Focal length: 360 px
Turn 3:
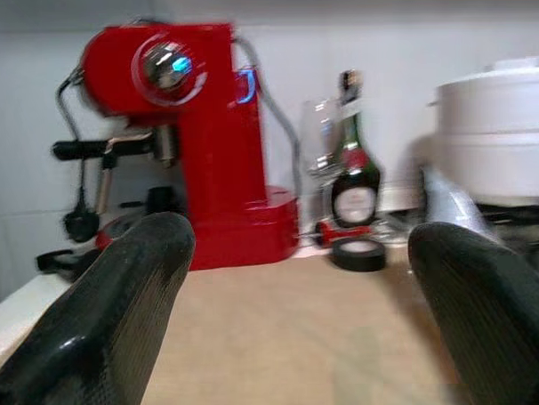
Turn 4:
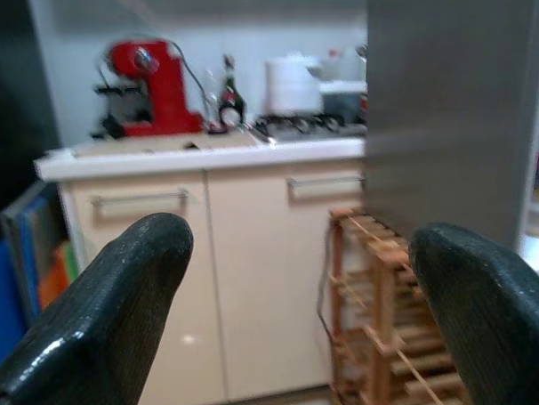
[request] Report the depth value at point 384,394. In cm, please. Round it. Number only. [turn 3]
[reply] 22
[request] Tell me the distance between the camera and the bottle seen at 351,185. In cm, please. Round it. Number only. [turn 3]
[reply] 53
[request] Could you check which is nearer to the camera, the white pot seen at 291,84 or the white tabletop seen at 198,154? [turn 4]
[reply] white tabletop
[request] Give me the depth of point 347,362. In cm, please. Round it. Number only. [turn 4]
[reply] 95
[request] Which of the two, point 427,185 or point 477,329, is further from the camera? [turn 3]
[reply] point 427,185
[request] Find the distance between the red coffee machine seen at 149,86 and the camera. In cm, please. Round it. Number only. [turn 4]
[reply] 105
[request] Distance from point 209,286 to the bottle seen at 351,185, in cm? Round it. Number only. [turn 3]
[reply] 26
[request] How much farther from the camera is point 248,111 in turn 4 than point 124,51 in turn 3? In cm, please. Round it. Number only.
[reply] 92
